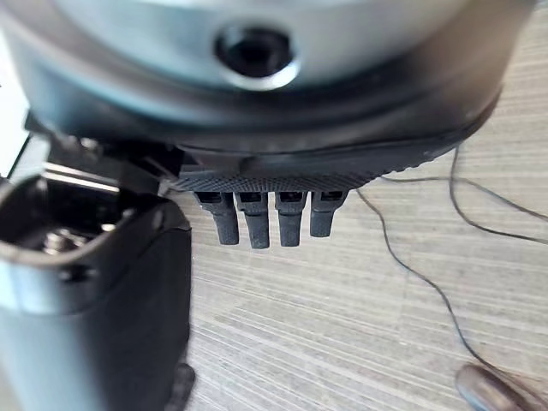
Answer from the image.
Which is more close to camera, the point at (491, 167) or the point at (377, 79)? The point at (377, 79)
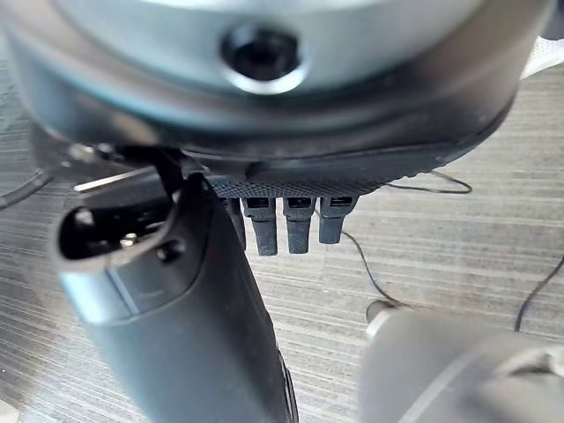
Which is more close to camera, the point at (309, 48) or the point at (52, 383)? The point at (309, 48)
